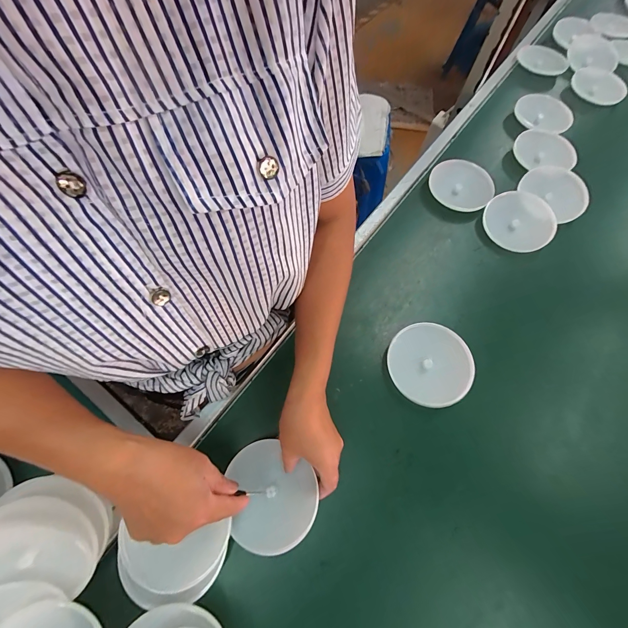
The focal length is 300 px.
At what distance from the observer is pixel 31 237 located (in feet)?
0.477

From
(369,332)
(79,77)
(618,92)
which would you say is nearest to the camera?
(79,77)

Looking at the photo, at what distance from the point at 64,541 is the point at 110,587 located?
0.227 feet

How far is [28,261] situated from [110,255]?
3.4 centimetres

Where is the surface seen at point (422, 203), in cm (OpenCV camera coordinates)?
(19.7, -20.2, 54.0)

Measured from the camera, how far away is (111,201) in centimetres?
15.2

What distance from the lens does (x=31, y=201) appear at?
0.459 ft

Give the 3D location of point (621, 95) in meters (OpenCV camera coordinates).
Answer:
(0.655, -0.466, 0.632)

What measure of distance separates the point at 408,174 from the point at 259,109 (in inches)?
18.66

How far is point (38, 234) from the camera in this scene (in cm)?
14.6

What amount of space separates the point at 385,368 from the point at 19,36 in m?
0.411

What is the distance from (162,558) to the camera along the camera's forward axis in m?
0.308

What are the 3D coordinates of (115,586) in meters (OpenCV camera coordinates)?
(-0.202, 0.277, 0.302)

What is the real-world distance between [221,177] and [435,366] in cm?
36.5

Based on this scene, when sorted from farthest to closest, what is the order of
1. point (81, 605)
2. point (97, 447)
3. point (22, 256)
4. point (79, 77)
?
1. point (81, 605)
2. point (97, 447)
3. point (22, 256)
4. point (79, 77)

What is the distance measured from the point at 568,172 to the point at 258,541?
76.8 cm

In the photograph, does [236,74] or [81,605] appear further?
[81,605]

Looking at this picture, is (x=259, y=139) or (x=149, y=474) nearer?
(x=259, y=139)

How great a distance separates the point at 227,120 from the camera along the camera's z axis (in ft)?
0.484

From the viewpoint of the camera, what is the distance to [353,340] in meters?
0.442

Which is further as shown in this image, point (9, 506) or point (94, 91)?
point (9, 506)

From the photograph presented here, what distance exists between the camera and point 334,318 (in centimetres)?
31.1

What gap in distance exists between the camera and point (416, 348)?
0.426m
